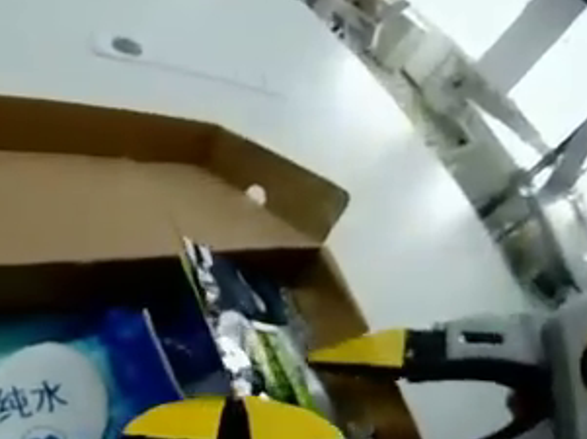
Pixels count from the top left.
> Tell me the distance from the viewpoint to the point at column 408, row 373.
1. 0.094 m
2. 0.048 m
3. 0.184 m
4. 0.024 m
3.
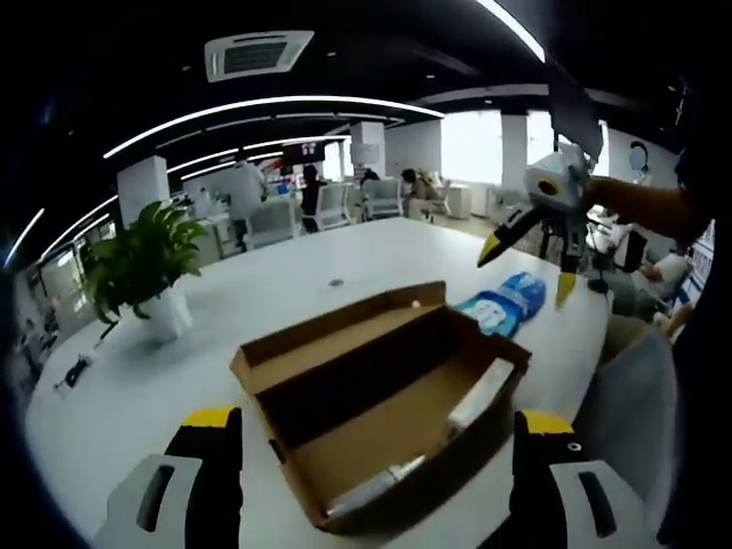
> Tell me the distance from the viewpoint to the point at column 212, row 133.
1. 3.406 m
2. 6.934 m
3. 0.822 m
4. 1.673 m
1.
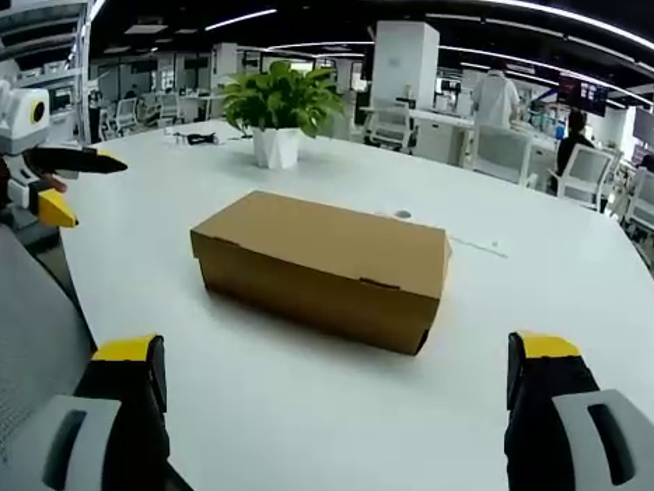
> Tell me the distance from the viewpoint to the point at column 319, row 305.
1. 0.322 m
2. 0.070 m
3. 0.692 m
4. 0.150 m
1.
